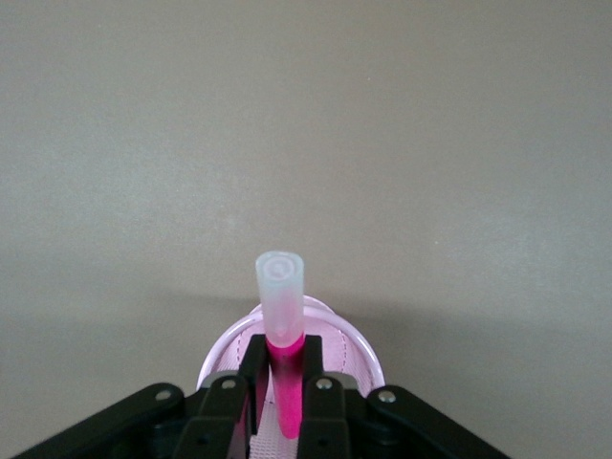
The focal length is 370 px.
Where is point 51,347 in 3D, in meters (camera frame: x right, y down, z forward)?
(-0.183, 0.081, 0.262)

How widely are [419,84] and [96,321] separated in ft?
0.982

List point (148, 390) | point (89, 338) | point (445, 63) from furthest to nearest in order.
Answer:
point (445, 63) > point (89, 338) > point (148, 390)

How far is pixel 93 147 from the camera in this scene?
27.2 centimetres

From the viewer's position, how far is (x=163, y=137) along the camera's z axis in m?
0.275

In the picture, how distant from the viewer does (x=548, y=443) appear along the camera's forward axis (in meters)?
0.274

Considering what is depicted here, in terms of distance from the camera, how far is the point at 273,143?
0.914ft

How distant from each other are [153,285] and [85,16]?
21.0 centimetres

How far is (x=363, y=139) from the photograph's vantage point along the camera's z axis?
0.282 meters

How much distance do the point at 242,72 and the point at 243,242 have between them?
13.0 cm

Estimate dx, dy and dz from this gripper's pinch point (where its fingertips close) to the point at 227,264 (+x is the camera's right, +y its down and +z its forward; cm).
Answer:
(-4.9, -4.0, 10.7)

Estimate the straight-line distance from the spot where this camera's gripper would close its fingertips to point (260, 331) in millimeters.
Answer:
51

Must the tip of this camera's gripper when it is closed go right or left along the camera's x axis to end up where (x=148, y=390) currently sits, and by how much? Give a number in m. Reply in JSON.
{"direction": "left", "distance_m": 0.040}

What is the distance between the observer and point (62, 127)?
0.893 ft

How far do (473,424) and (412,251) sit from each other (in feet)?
0.445

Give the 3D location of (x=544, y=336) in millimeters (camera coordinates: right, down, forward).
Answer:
(179, 78, 279)

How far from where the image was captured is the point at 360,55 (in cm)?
28.6

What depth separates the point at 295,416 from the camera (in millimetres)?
172

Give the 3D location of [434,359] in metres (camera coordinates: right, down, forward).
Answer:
(0.093, 0.093, 0.274)

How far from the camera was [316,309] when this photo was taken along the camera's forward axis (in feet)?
0.602

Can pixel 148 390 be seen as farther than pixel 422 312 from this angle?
No

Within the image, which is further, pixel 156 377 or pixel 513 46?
pixel 513 46

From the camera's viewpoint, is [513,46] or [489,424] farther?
[513,46]

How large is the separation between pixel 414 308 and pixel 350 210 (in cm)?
8.7

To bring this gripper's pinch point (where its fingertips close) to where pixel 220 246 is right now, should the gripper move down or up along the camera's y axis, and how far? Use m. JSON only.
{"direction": "up", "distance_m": 0.053}

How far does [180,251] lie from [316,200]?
0.106 m

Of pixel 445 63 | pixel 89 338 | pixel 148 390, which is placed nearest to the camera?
pixel 148 390
